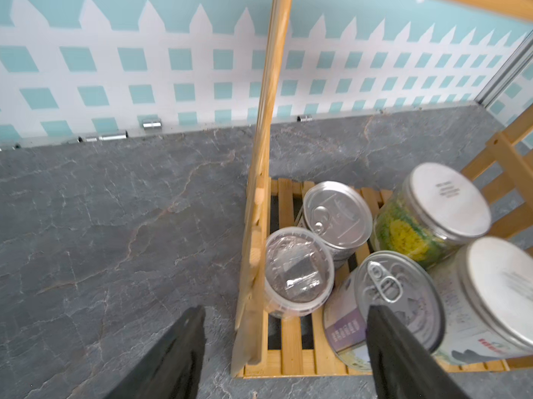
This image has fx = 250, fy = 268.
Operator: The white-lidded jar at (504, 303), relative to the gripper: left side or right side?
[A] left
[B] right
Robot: B
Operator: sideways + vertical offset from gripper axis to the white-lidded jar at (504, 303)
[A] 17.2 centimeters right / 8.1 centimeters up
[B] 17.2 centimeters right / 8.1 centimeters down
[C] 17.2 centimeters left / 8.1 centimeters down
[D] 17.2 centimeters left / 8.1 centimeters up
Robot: B
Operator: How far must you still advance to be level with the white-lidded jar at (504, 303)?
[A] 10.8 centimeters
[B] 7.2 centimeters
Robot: B
